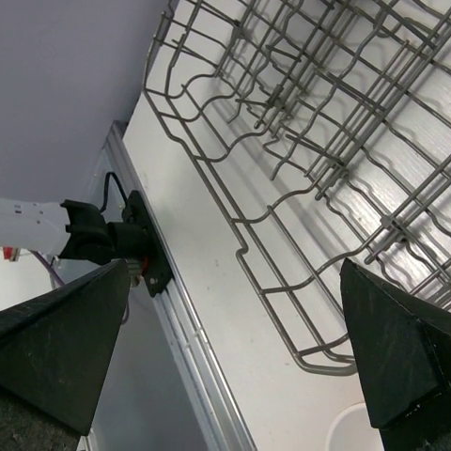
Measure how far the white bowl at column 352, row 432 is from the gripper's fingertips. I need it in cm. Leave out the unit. 22.6
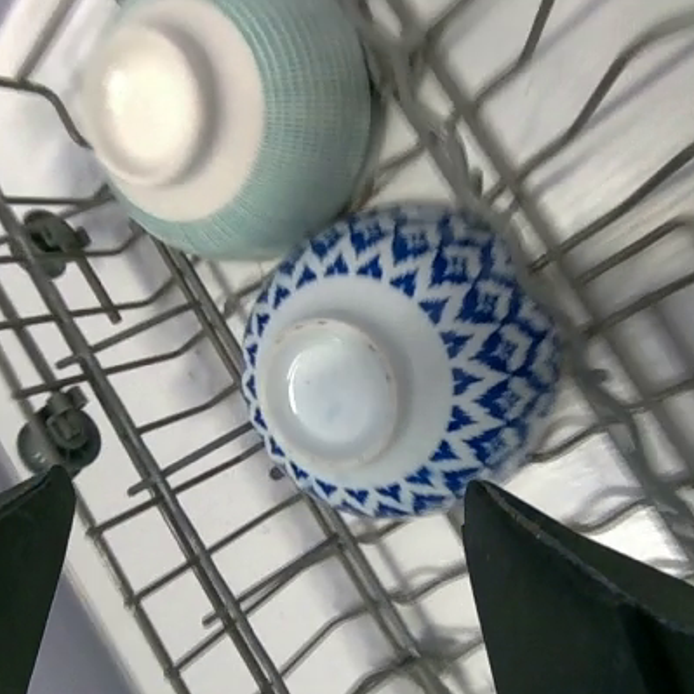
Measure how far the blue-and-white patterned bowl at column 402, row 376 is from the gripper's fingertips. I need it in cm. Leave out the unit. 7.0
